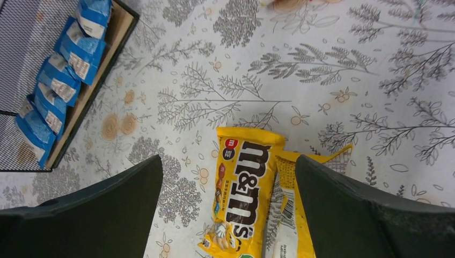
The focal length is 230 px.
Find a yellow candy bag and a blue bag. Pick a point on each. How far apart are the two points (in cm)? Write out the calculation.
Yellow candy bag: pixel (250, 145), depth ≈ 20.6 cm
Blue bag: pixel (57, 76), depth ≈ 34.4 cm
Difference in the image plane ≈ 29.2 cm
Depth difference = 34.4 − 20.6 = 13.8 cm
Distance = √(difference in the image plane² + depth difference²) = √(29.2² + 13.8²) = 32.3 cm
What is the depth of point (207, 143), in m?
0.25
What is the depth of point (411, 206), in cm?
6.6
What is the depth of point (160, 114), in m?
0.29
